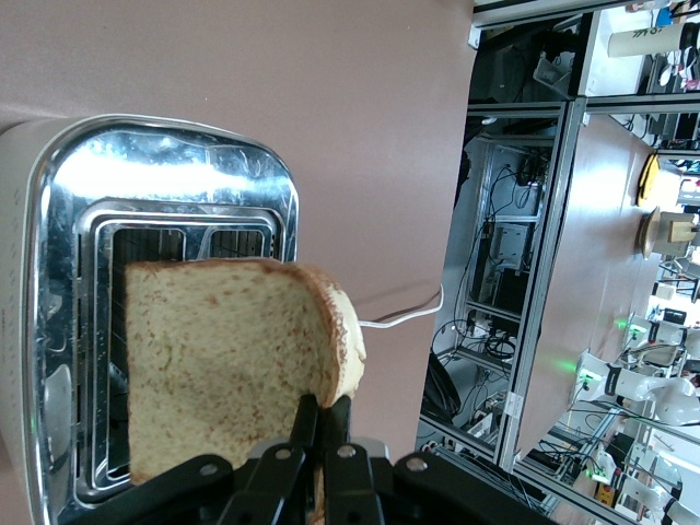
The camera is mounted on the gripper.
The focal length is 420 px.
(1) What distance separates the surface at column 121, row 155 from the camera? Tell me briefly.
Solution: Around 19.5 cm.
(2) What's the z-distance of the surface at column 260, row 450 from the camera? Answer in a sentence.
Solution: It's roughly 12.5 cm from the lens.
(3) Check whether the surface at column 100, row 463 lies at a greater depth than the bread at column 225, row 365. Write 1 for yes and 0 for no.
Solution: 1
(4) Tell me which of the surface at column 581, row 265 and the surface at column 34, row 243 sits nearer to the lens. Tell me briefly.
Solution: Looks like the surface at column 34, row 243.
